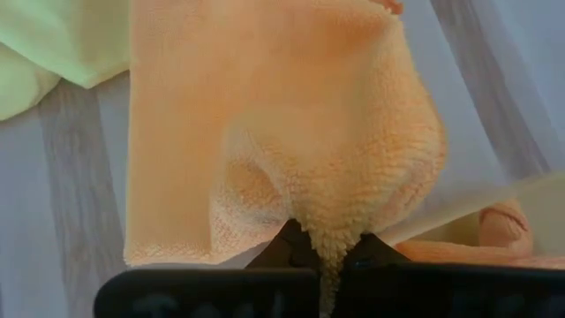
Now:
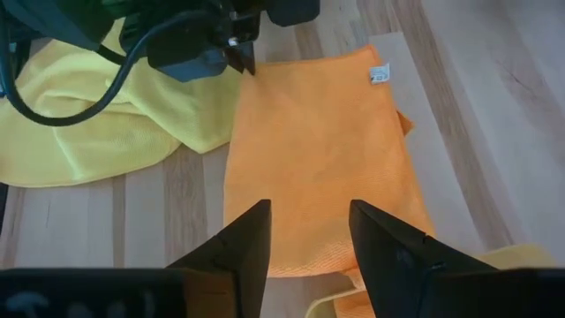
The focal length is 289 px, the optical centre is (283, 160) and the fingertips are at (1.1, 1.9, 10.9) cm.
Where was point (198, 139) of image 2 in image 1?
[78, 64]
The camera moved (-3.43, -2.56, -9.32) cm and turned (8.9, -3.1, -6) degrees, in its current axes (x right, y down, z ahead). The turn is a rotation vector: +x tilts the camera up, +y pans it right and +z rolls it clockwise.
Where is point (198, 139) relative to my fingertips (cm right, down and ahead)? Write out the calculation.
Same point in image 1: (78, 64)
Lens distortion: small
Without the rotation = (78, 64) rotated by (-8.9, 3.1, 6) degrees = (116, 96)
Shift in x = 116 - 198 = -82 px
Pixels from centre = 116 - 283 = -167 px
Depth = (focal length * move right - pixels from centre * move ahead) / shift = (289 * (-3.43) - (-167) * (-9.32)) / (-82) = (-991.27 - 1556.44) / (-82) = -2547.71 / (-82) = 31.1 cm
Right of the camera = (x - centre x) * depth / focal length = (198 - 283) * 31.1 / 289 = -9.1 cm
Down from the camera = (y - centre y) * depth / focal length = (139 - 160) * 31.1 / 289 = -2.3 cm
From the fingertips = (right, down, depth) - fingertips = (-9.1, -2.3, 31.1) - (1.1, 1.9, 10.9) = (-10.2, -4.2, 20.2) cm
Is that point where the fingertips would close? no
